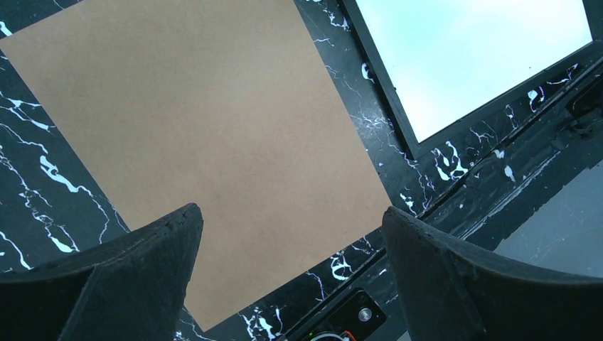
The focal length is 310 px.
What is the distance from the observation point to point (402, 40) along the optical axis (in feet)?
1.287

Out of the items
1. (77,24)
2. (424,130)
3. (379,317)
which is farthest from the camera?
(379,317)

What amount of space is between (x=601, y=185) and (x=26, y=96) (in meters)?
0.805

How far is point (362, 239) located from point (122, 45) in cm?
37.6

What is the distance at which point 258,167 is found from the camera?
382 millimetres

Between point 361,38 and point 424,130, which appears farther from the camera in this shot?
point 424,130

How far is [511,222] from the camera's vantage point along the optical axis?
467mm

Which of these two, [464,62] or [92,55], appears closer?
[92,55]

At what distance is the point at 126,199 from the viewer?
361 millimetres

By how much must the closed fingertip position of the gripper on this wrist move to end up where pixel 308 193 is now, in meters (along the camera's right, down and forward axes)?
(0.018, 0.008, 0.250)

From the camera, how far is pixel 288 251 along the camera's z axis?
40.7cm

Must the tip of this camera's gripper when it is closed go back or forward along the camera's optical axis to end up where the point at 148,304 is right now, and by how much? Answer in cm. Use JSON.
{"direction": "back", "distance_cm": 5.3}

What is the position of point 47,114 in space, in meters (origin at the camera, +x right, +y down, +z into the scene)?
(-0.272, -0.065, 0.333)

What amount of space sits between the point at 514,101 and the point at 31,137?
61.7 centimetres

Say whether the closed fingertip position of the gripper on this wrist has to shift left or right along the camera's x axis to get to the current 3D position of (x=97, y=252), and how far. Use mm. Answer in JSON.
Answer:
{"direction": "left", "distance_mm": 54}

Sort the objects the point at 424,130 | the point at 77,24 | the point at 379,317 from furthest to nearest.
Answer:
1. the point at 379,317
2. the point at 424,130
3. the point at 77,24

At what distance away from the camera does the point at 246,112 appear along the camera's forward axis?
1.214 feet

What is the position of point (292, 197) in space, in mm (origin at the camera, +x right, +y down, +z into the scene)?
(-4, 30, 396)

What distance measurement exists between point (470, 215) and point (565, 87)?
23.5cm

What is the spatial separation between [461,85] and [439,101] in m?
0.039

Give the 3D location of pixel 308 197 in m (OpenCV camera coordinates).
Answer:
(0.016, 0.032, 0.400)

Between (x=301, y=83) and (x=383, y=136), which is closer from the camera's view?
(x=301, y=83)

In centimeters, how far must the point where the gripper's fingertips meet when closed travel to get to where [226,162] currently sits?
24.2

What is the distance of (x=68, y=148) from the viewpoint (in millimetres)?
342

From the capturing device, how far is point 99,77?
1.101 feet

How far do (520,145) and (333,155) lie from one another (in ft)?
0.953

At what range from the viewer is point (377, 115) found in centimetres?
40.3
